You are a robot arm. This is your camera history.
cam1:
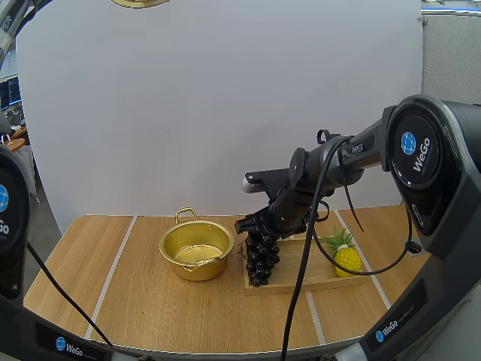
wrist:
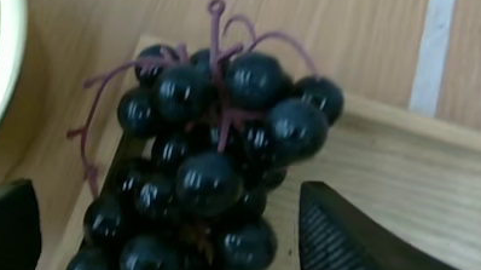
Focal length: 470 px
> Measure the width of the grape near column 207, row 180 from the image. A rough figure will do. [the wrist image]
2 centimetres.
